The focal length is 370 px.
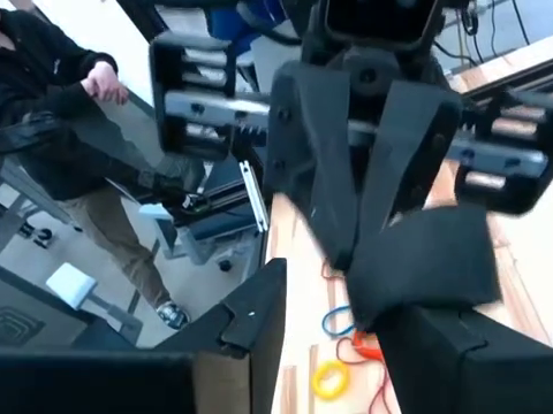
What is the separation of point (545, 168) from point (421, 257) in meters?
0.118

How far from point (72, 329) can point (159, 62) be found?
4.901 feet

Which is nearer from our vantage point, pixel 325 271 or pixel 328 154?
pixel 328 154

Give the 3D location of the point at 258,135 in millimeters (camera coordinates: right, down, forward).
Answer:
(-8, -33, 173)

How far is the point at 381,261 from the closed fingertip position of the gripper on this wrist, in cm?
2.7

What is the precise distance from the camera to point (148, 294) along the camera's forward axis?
77.34 inches

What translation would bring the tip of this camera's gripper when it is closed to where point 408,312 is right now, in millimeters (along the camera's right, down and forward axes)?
(12, 3, -33)

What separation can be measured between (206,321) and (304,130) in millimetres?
85

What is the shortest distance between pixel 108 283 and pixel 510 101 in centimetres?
275.1

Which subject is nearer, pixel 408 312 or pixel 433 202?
pixel 408 312

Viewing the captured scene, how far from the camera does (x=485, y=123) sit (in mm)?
159

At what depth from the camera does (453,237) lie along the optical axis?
0.255ft

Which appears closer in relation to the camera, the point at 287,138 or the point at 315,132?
the point at 315,132

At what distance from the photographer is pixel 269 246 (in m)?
0.738

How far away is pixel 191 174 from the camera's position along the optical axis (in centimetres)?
93.6

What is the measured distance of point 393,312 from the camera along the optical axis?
0.082 meters

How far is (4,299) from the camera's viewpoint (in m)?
1.235

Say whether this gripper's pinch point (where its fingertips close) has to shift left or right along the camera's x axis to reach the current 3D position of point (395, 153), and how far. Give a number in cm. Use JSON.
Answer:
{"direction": "right", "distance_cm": 2.6}

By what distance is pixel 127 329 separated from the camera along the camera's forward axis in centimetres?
137.1

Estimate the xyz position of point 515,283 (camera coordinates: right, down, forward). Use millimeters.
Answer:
(302, 97, 455)

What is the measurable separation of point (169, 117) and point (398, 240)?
0.437 feet

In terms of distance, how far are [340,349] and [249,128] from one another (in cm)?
43.1

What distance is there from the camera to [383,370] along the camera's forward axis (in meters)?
0.469

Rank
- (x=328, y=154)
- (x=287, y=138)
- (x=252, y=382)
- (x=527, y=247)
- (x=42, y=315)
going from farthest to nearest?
(x=42, y=315)
(x=527, y=247)
(x=287, y=138)
(x=328, y=154)
(x=252, y=382)

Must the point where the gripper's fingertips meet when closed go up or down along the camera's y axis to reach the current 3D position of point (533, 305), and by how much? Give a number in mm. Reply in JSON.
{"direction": "down", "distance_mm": 99}

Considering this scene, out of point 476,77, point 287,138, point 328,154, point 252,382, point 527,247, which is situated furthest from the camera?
point 476,77

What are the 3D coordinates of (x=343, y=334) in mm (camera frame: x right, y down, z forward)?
(97, 183, 531)
